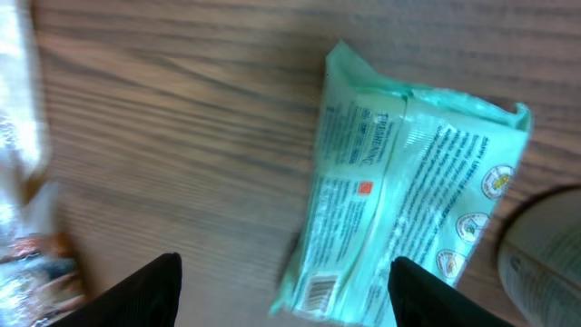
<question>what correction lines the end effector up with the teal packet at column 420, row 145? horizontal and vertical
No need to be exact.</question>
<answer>Move 46 millimeters right and 34 millimeters up.</answer>
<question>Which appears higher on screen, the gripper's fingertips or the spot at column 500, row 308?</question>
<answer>In the image, the gripper's fingertips appear higher than the spot at column 500, row 308.</answer>
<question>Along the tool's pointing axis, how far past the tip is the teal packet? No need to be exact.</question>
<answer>Something like 24 millimeters.</answer>
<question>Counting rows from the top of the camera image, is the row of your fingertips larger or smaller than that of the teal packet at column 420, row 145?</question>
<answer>The row number is larger for the fingertips.</answer>
